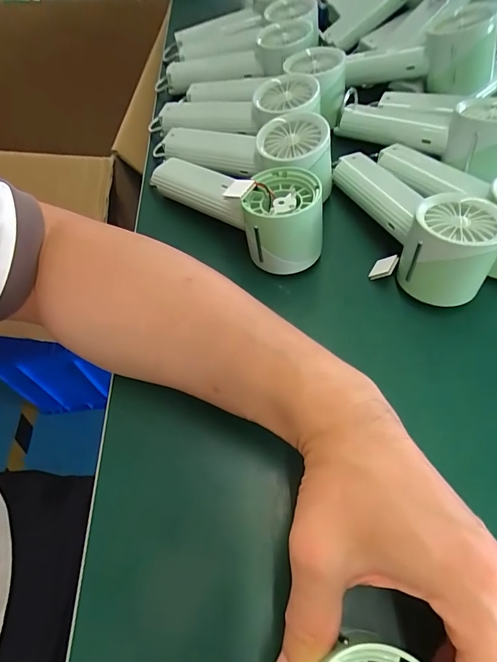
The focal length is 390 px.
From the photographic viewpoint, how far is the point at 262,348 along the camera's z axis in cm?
21.5

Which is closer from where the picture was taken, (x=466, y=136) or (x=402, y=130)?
(x=466, y=136)

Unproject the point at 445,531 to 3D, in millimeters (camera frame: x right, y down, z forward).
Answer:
(78, 79, 155)

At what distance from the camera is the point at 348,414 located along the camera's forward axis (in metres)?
0.189

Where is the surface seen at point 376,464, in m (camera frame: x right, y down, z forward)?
(0.057, 0.060, 0.177)

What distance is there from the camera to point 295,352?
211 mm

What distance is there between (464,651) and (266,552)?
0.369ft

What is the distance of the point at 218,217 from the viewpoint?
350 millimetres

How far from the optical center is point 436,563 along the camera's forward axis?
0.150 m

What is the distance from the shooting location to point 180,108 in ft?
1.378

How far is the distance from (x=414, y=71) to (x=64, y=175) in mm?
411

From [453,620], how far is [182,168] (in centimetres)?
38.5

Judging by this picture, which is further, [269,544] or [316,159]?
[316,159]

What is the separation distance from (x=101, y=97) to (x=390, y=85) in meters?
0.525

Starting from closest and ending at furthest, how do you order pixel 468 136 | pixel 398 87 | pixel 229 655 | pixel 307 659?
pixel 307 659 → pixel 229 655 → pixel 468 136 → pixel 398 87

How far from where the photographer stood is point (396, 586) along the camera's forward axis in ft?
0.525

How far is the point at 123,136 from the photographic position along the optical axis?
24.33 inches

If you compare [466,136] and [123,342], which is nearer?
[123,342]

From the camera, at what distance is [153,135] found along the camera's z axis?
451mm

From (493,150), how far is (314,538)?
0.338 metres

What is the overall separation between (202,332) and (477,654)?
0.181 m

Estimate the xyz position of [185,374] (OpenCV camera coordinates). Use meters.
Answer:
(-0.038, 0.026, 0.235)

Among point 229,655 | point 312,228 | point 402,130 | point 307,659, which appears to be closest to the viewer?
point 307,659
